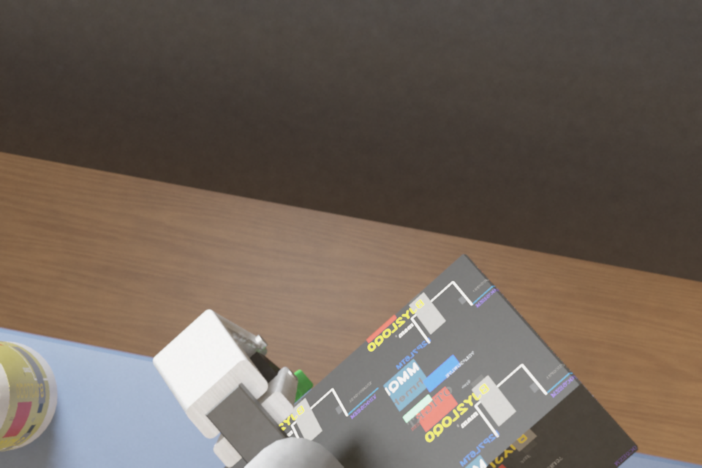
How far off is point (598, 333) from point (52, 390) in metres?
0.935

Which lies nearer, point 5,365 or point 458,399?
point 458,399

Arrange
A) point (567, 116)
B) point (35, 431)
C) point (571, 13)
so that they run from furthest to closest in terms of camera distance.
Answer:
point (567, 116) → point (35, 431) → point (571, 13)

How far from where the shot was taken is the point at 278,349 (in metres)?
1.509

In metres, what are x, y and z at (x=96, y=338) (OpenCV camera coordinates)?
(-0.311, 0.127, 1.522)

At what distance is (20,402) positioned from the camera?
62.3 cm

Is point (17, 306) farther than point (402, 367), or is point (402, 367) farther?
point (17, 306)

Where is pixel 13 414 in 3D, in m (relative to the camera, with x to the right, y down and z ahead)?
(-0.167, 0.089, 0.616)

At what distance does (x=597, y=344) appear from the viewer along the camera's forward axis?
4.892 ft

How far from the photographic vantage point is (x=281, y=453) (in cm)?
33.5

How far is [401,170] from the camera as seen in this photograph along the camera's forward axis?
1110 mm

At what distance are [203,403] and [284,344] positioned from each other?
44.87 inches

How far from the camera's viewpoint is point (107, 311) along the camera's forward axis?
152.5 cm

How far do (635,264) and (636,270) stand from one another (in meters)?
0.056

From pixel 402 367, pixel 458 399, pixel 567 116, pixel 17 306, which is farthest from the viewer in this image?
pixel 17 306

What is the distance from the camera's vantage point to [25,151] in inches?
59.04

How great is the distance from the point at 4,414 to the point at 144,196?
37.44 inches

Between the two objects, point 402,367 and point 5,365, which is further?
point 5,365

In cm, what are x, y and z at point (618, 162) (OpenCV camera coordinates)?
(19.2, -5.1, 89.3)

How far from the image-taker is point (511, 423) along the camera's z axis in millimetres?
405

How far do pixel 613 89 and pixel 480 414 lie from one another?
33.0 centimetres

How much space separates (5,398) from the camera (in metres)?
0.600

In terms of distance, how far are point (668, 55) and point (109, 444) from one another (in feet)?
1.182
